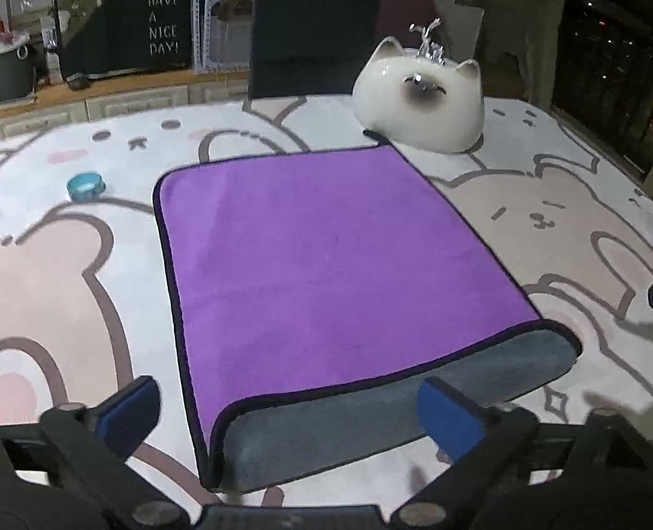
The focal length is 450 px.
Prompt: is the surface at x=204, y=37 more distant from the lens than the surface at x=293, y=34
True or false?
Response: True

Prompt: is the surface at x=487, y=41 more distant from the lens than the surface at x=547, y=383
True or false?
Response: True

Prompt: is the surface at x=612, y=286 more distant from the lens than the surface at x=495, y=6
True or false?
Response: False

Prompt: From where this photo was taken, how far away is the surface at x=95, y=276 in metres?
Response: Estimated at 0.330 m.

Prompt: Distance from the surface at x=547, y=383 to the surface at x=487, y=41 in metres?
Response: Close to 3.117 m.

